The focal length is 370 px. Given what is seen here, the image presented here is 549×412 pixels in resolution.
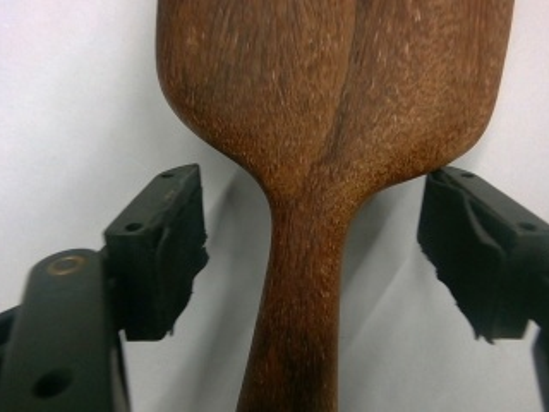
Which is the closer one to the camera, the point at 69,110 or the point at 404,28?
the point at 404,28

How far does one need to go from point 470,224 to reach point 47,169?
0.116 m

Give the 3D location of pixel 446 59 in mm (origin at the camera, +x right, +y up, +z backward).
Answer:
(35, 30, -74)

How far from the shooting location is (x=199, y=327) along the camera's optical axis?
0.109 meters

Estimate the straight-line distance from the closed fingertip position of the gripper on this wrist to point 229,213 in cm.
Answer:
2.4

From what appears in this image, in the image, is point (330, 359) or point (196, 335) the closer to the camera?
point (330, 359)

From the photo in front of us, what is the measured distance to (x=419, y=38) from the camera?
73mm

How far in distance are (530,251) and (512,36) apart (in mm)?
92

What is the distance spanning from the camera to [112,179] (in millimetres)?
114

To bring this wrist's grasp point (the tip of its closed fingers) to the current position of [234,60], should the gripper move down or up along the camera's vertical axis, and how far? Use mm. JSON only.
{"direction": "up", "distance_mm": 25}

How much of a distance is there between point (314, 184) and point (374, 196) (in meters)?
0.044

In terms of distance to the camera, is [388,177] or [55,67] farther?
[55,67]

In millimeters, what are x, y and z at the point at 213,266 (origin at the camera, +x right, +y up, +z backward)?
(-18, -18, -112)

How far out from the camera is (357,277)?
0.367ft

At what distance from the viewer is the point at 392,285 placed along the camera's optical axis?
0.366ft

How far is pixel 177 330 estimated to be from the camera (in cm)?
10.9

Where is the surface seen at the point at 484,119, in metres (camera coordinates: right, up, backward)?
(0.045, 0.019, -0.078)

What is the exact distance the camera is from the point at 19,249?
111 mm

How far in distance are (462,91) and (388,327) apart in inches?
2.74

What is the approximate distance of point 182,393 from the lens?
107 millimetres

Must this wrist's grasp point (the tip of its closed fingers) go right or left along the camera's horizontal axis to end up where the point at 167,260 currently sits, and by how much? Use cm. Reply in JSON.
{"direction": "left", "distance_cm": 3.0}

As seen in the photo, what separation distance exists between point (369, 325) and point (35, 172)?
0.110 meters

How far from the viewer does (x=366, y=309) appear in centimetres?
11.1

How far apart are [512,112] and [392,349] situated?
0.085 meters

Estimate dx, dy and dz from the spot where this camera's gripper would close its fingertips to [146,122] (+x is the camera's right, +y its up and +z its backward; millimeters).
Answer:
(-48, 21, -8)
